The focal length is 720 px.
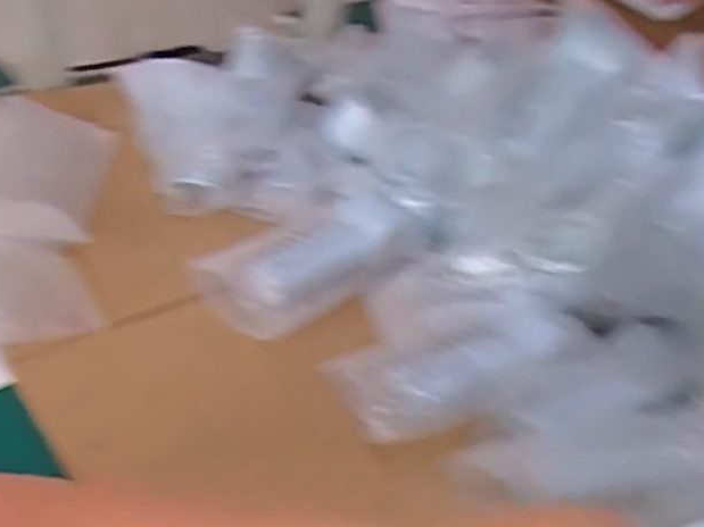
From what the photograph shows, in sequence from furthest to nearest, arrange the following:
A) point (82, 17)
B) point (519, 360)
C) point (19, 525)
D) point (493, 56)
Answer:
point (82, 17)
point (493, 56)
point (519, 360)
point (19, 525)

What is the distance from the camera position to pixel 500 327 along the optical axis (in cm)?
55.2

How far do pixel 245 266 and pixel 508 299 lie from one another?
0.214m

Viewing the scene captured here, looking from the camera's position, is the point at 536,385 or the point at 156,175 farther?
the point at 156,175

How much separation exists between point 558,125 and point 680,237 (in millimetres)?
138

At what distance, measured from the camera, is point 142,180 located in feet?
2.304

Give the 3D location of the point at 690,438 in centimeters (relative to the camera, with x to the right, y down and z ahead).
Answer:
(21.7, 11.3, 47.5)

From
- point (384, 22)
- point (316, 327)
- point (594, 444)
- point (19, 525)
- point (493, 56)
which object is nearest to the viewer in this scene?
point (19, 525)

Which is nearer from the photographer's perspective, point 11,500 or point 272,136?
point 11,500

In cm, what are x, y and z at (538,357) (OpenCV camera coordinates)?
(13.6, 6.9, 53.4)

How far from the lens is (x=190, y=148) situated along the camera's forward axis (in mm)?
694

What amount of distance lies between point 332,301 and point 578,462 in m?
0.226

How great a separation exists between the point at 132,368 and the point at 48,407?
68 millimetres

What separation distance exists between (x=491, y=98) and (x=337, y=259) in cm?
20.7

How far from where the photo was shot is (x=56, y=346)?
0.540 metres

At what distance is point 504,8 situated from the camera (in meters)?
1.080

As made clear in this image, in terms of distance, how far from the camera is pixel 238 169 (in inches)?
28.02

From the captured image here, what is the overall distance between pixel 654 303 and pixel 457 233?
175mm

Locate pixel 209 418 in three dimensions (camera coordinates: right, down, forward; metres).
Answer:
(-0.114, 0.125, 0.573)

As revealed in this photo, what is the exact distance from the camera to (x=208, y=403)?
57.4 cm

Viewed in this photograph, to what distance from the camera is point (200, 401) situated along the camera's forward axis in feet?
1.875

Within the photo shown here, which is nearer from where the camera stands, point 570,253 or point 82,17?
point 570,253

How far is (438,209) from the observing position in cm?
66.9
